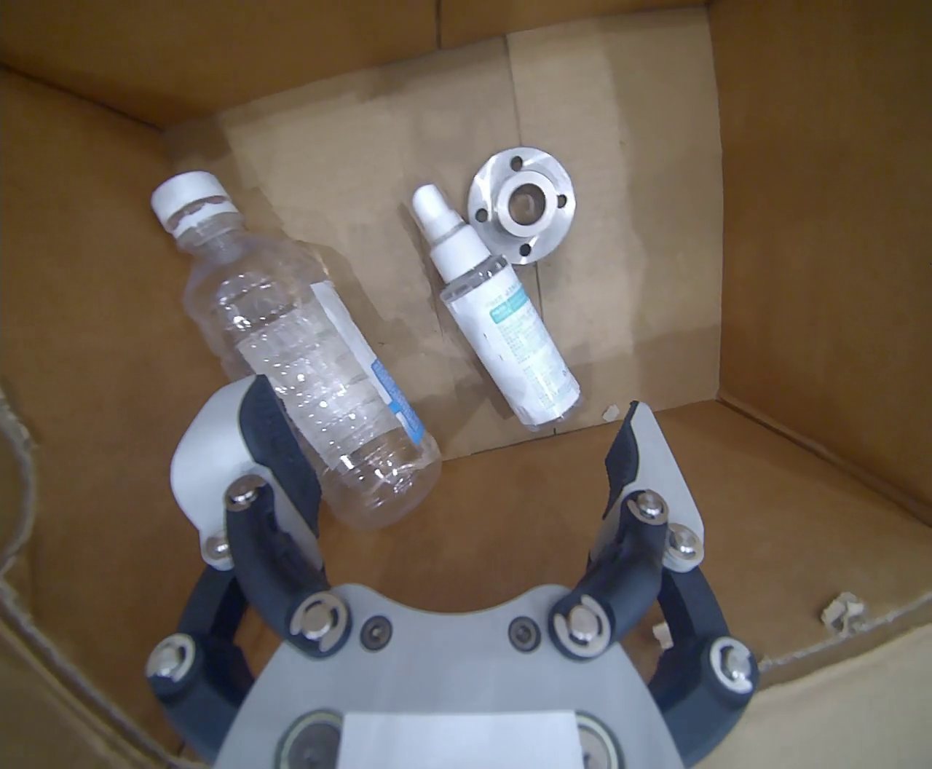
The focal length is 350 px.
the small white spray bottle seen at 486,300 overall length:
5 in
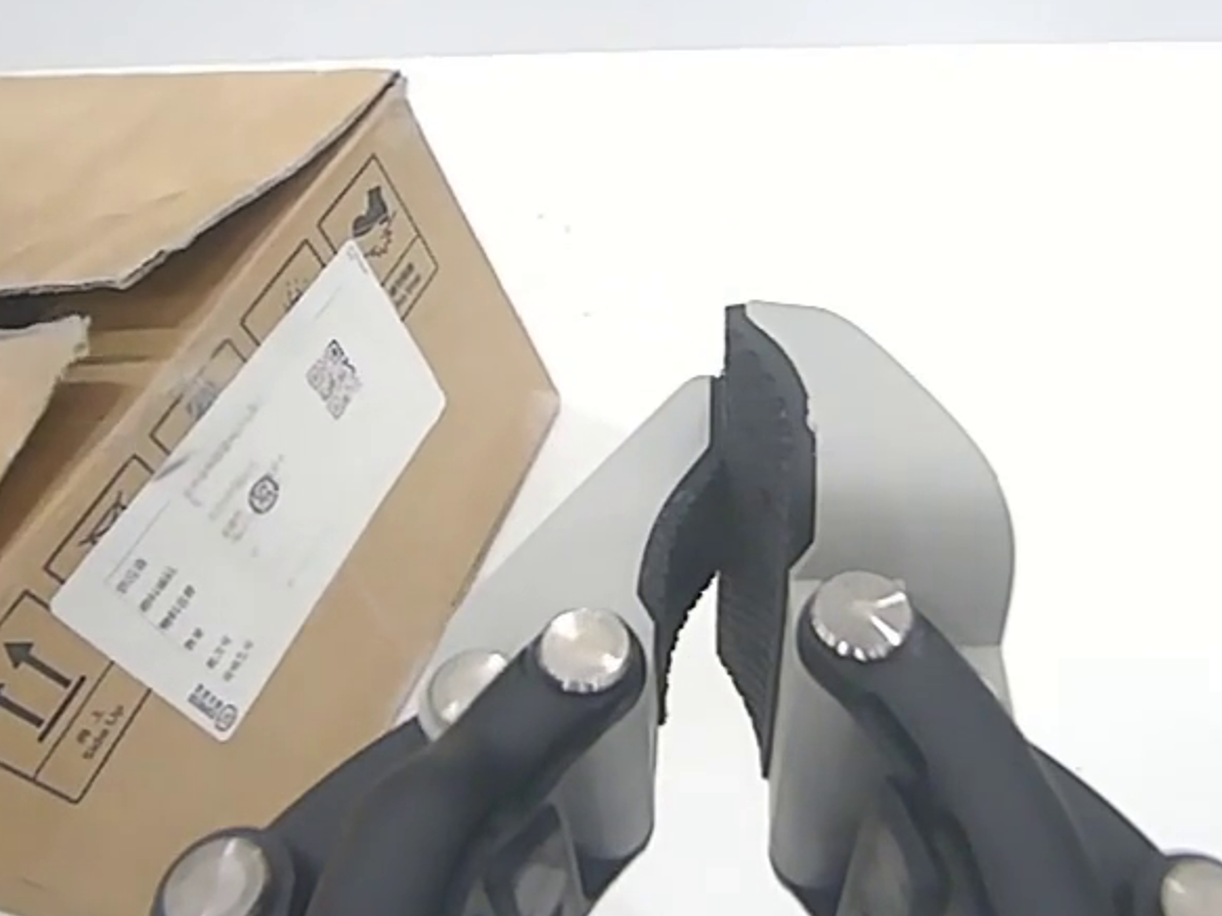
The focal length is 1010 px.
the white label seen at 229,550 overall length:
5 in
